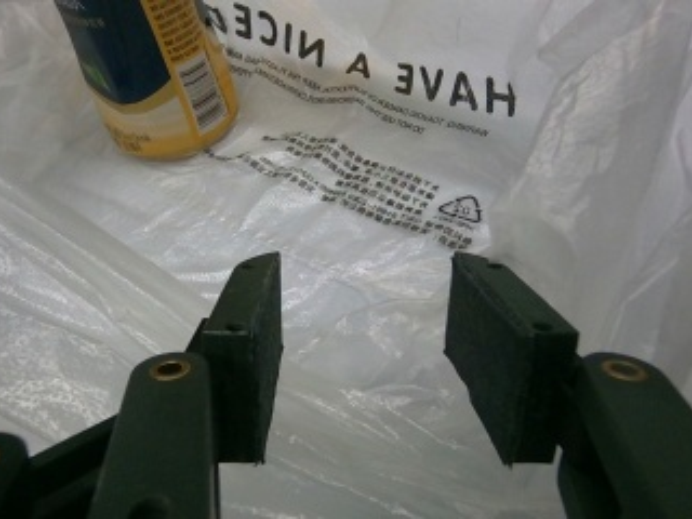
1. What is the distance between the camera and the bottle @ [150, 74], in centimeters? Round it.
Approximately 18 cm
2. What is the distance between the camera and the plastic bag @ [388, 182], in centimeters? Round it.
Approximately 19 cm
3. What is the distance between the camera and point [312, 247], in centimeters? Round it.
Approximately 17 cm
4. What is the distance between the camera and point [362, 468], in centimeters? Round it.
Approximately 13 cm
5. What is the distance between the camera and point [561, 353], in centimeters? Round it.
Approximately 7 cm
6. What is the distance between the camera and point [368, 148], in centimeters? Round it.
Approximately 20 cm
